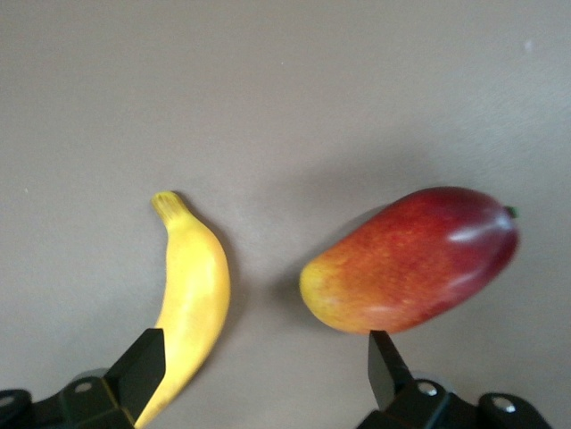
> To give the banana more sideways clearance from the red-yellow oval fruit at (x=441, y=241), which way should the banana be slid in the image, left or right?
left
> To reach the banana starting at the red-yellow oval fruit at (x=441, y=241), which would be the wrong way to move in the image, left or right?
right
